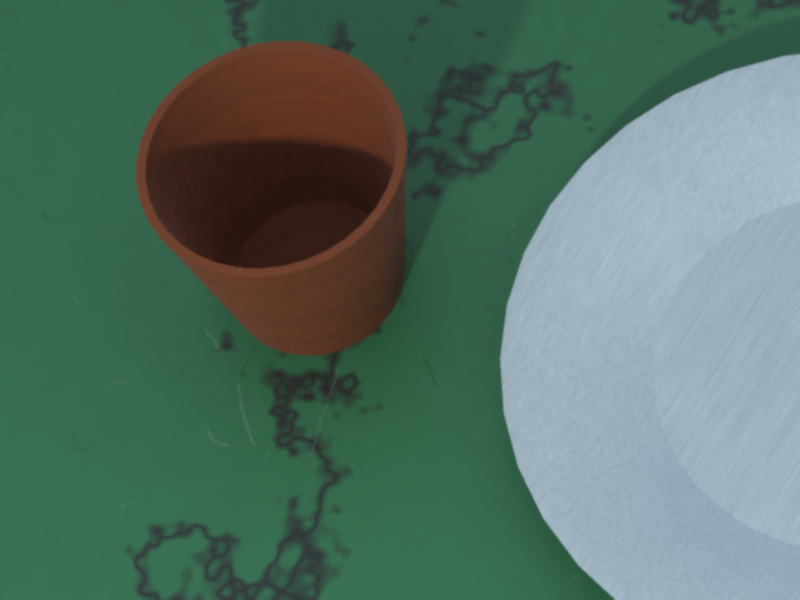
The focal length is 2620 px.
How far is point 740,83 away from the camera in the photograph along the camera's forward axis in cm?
85.8

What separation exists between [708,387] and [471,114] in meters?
0.134

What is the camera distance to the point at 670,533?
0.794 metres

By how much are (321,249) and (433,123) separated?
6.1 centimetres

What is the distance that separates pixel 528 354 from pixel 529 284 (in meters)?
0.025

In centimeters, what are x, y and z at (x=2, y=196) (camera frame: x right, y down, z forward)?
(-13.7, -3.6, 90.4)

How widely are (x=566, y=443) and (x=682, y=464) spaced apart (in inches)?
1.44

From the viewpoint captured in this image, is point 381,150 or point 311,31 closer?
point 381,150

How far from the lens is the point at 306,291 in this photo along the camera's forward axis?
798mm

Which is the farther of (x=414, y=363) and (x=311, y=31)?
(x=311, y=31)

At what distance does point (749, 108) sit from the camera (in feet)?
2.807

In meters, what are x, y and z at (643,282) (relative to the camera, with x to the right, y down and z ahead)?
(0.078, -0.006, 0.839)

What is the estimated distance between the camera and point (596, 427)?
32.05 inches

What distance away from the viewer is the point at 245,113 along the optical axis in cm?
84.0

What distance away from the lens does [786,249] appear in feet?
2.759

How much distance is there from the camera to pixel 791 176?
85.0 centimetres

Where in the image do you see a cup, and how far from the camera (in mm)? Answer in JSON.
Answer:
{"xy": [283, 191], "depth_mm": 872}
